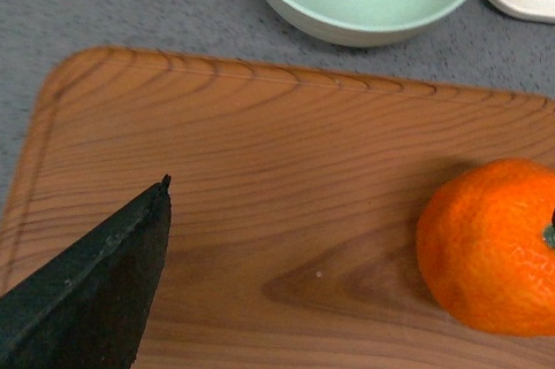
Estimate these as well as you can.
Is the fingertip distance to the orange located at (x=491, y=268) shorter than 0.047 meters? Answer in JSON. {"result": false}
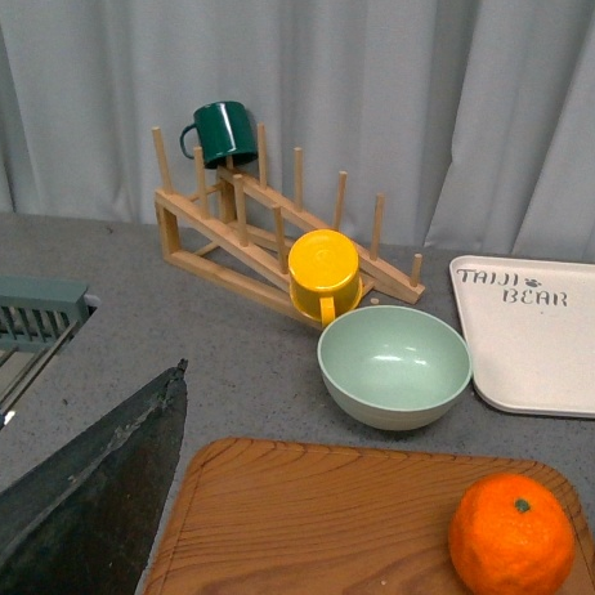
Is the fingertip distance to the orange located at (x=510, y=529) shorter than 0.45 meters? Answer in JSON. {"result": true}
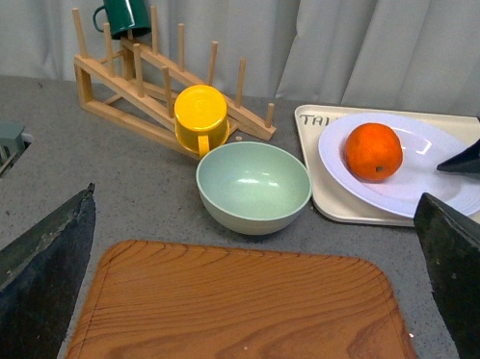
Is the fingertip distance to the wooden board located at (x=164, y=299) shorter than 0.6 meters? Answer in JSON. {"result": true}
